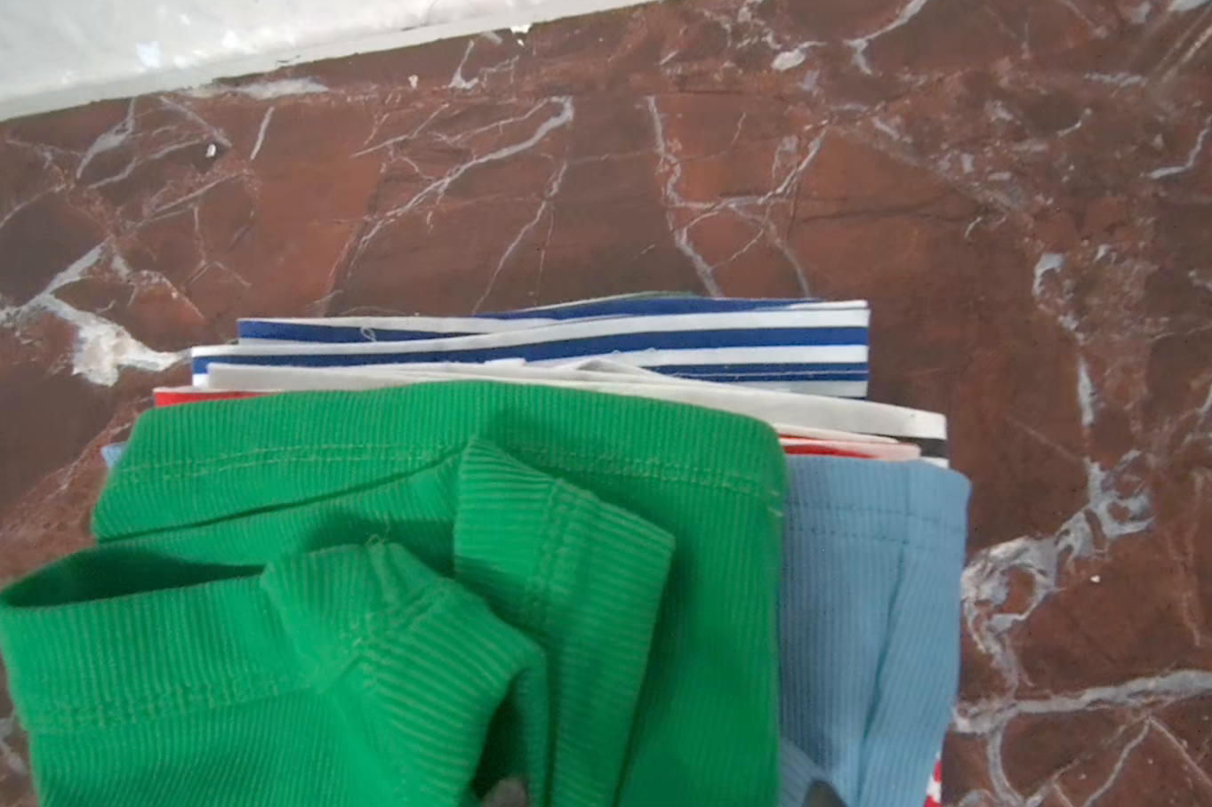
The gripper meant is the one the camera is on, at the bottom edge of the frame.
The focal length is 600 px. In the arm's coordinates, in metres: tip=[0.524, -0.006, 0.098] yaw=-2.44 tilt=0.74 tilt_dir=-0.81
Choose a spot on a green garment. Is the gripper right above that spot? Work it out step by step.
Green garment: pixel (358, 610)
Where the gripper would land: (664, 785)
Error right in the image ≈ -0.056 m
Error up in the image ≈ 0.028 m
Image right, in the arm's axes = (cos(yaw), sin(yaw)) = (cos(-2.44), sin(-2.44)) = (-0.764, -0.645)
Image up, in the arm's axes = (-sin(yaw), cos(yaw)) = (0.645, -0.764)
Move = error right · image right + error up · image up = -0.056 · (-0.764, -0.645) + 0.028 · (0.645, -0.764) = (0.061, 0.015) m
Goal = tip + move = (0.524, -0.006) + (0.061, 0.015) = (0.585, 0.009) m
Length of the move = √(0.061² + 0.015²) = 0.063 m
Lined up (within 0.02 m)? 0.063 ≥ 0.02, so no
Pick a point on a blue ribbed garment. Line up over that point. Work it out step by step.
Blue ribbed garment: pixel (874, 524)
Where the gripper would land: (664, 785)
Error right in the image ≈ 0.046 m
Error up in the image ≈ 0.048 m
Image right, in the arm's axes = (cos(yaw), sin(yaw)) = (cos(-2.44), sin(-2.44)) = (-0.764, -0.645)
Image up, in the arm's axes = (-sin(yaw), cos(yaw)) = (0.645, -0.764)
Move = error right · image right + error up · image up = 0.046 · (-0.764, -0.645) + 0.048 · (0.645, -0.764) = (-0.004, -0.066) m
Goal = tip + move = (0.524, -0.006) + (-0.004, -0.066) = (0.520, -0.072) m
Length of the move = √((-0.004)² + (-0.066)²) = 0.066 m
Lined up before moving (within 0.02 m)? 0.066 ≥ 0.02, so no
